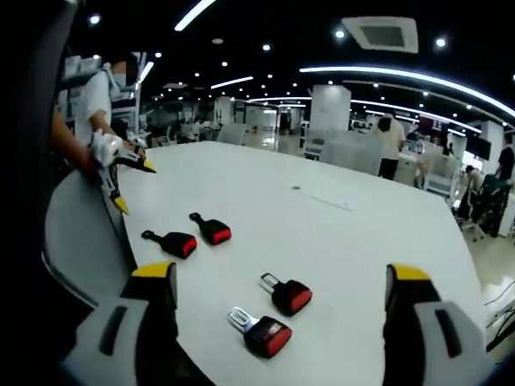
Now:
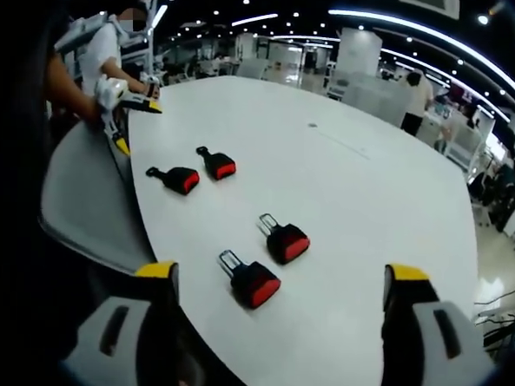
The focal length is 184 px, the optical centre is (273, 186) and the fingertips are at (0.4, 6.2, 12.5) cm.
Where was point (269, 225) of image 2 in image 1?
[271, 284]
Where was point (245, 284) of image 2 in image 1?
[259, 336]
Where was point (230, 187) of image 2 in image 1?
[227, 252]
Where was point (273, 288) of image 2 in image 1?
[285, 337]
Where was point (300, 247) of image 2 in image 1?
[305, 299]
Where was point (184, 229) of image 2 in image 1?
[188, 291]
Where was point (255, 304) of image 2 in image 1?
[271, 353]
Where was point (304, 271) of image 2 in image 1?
[311, 320]
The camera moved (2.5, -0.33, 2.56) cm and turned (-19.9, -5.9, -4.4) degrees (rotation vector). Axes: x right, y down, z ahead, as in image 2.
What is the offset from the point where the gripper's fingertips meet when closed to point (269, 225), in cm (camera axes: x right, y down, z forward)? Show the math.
Match in image 1: (271, 284)
Lens distortion: too large to triangulate
Depth by eye ≈ 29.5 cm
Right of the camera ≈ -0.7 cm
Down from the camera ≈ 6.5 cm
Offset = (right, down, depth) − fingertips = (-0.7, 6.5, 29.5) − (0.4, 6.2, 12.5) = (-1.1, 0.3, 17.0) cm
Would closing now pinch that exact spot? no
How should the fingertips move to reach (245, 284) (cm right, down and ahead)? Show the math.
Match in image 1: (259, 336)
Lens distortion: too large to triangulate
Depth by eye ≈ 19.3 cm
Right of the camera ≈ -3.3 cm
Down from the camera ≈ 11.6 cm
Offset = (right, down, depth) − fingertips = (-3.3, 11.6, 19.3) − (0.4, 6.2, 12.5) = (-3.7, 5.4, 6.8) cm
Would closing now pinch that exact spot? no
